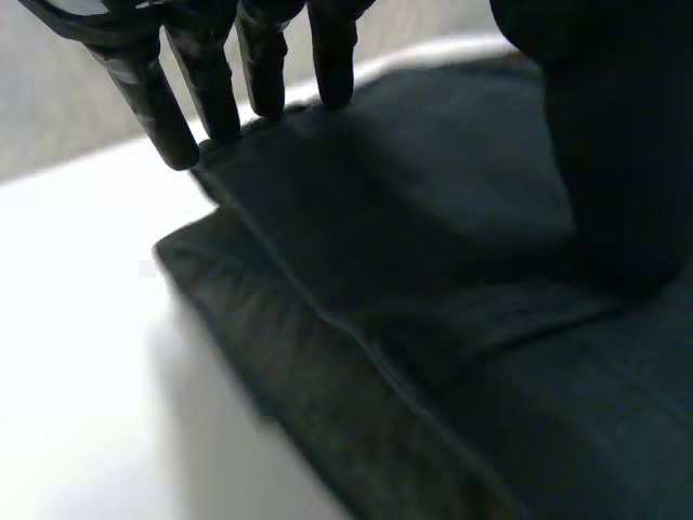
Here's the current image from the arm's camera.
(1) Is the surface at (362, 33) in front of the surface at (40, 139), as seen from the camera? Write 1 for yes and 0 for no.
Solution: 0
(2) Find the distance between the surface at (67, 155) and the camera. Roughly is fine.
Solution: 0.55 m
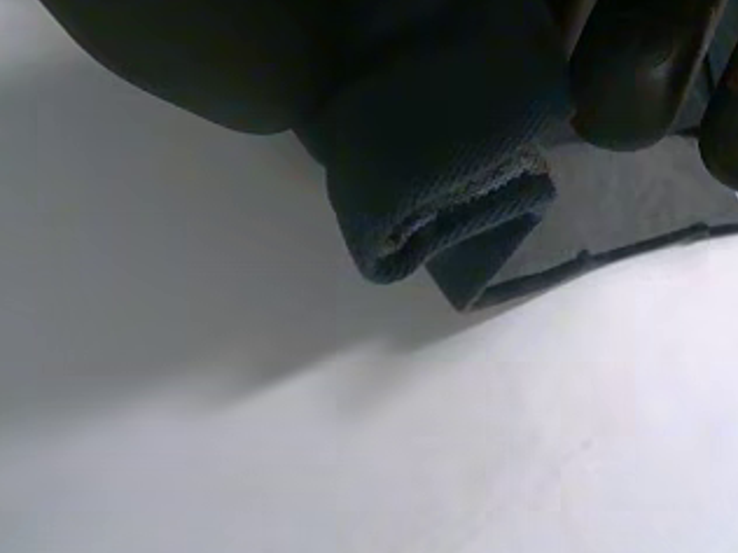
(3) Is the surface at (157, 122) in front of the surface at (706, 358), as seen from the camera? Write 1 for yes and 0 for no.
Solution: 1
(4) Find the distance between the surface at (258, 509) and the camera. Roughly is fine.
Solution: 0.17 m
